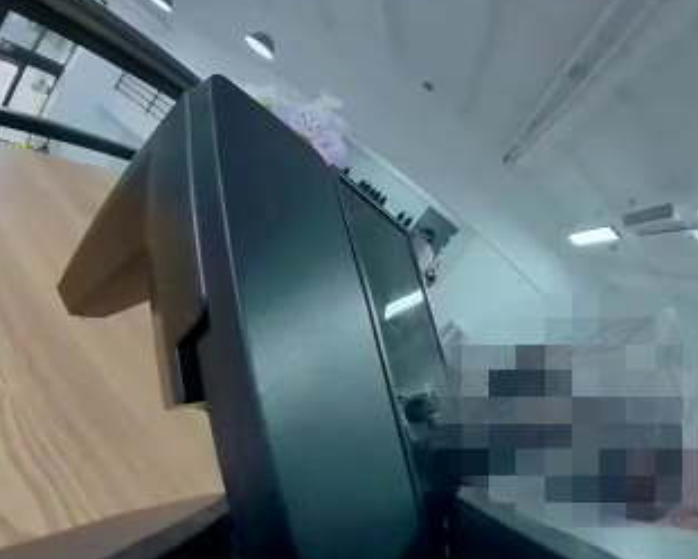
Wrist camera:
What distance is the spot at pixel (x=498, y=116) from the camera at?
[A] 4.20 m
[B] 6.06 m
[A] 4.20 m
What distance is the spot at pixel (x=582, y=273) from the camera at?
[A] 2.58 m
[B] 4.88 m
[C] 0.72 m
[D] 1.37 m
[B] 4.88 m
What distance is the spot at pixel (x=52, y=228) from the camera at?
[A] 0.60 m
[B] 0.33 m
[B] 0.33 m
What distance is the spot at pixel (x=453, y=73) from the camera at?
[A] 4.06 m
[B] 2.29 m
[A] 4.06 m
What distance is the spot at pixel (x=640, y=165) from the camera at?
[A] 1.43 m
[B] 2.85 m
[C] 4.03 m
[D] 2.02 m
[B] 2.85 m
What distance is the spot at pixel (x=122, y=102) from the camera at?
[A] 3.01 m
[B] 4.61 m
[B] 4.61 m
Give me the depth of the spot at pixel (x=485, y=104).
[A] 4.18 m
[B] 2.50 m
[A] 4.18 m
